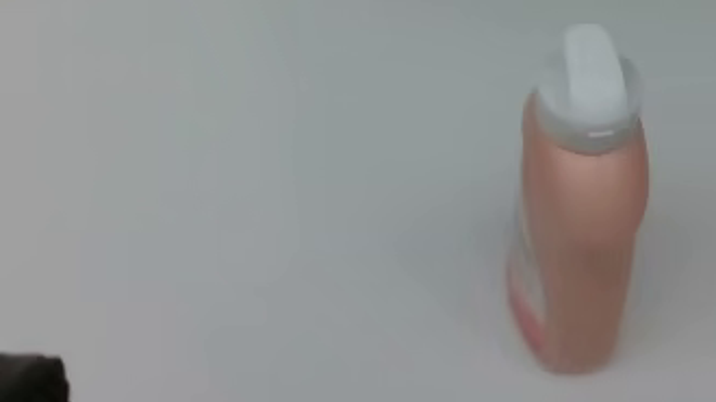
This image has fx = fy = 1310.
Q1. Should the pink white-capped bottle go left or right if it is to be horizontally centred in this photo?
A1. Left.

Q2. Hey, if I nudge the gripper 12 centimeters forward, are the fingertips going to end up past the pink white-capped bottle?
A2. Nope.

